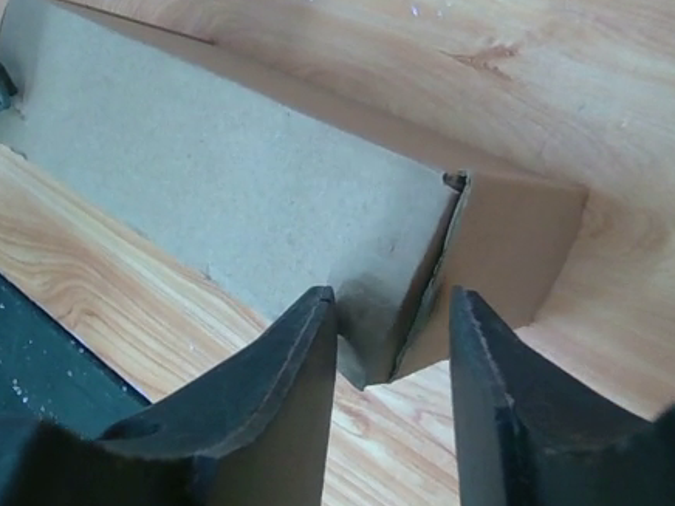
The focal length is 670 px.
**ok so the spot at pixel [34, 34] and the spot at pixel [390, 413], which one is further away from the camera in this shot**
The farther one is the spot at pixel [390, 413].

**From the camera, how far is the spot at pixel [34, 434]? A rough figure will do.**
Its depth is about 36 mm.

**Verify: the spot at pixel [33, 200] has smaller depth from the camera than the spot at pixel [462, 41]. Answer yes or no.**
no

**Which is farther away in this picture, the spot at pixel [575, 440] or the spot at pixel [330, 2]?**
Farther: the spot at pixel [330, 2]

